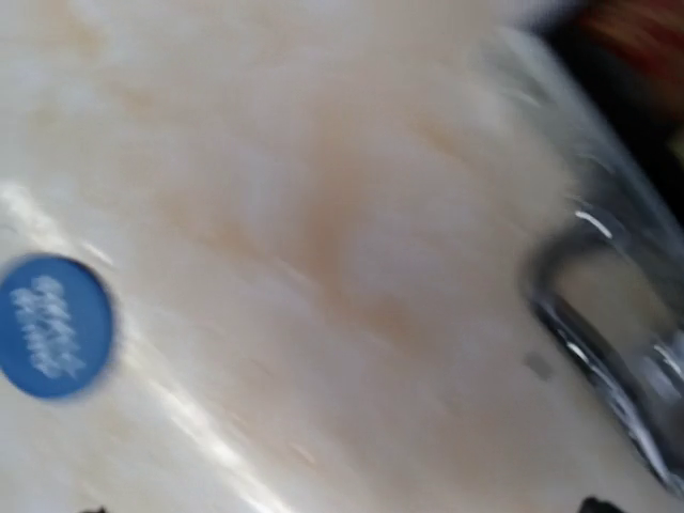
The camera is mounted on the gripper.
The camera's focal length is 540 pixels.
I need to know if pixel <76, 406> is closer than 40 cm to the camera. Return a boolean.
True
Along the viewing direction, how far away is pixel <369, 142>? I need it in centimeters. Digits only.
16.5
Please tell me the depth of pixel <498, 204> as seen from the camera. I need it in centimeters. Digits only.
16.5
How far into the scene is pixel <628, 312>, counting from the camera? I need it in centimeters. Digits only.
16.5
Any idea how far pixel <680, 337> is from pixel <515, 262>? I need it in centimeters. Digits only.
5.8
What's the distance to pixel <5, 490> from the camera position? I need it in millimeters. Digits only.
168
